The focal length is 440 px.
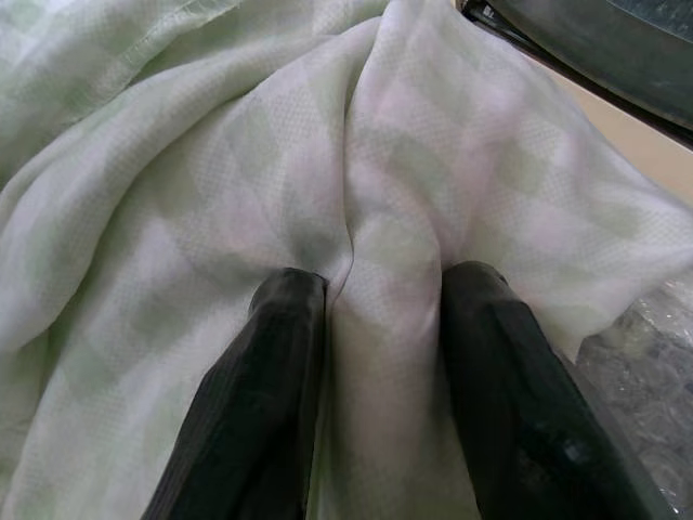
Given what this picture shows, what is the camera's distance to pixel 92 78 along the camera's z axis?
0.347 ft

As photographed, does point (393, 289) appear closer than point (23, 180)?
Yes

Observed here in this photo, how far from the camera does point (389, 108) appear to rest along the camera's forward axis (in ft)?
0.29

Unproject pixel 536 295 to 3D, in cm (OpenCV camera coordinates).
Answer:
(4.2, 0.9, 9.8)

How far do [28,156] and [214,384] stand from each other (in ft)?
0.30

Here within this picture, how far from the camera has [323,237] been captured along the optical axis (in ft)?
0.29

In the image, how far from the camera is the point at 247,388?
2.47 inches

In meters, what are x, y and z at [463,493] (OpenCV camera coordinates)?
(0.020, 0.041, 0.074)

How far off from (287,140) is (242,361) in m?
0.04

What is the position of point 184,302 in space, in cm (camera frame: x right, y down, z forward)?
(-3.5, 1.0, 9.5)

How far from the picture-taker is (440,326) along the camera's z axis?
0.08m

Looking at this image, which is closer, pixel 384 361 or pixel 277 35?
pixel 384 361

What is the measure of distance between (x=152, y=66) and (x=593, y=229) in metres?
0.11

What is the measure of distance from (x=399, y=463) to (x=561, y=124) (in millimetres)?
83

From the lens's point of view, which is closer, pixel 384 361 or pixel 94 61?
pixel 384 361

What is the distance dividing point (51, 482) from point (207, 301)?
0.05 m

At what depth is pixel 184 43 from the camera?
0.341 ft

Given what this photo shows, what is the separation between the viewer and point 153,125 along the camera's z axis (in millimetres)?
93

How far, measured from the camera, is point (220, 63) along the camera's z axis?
3.70 inches

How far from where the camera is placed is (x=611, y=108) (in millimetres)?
360
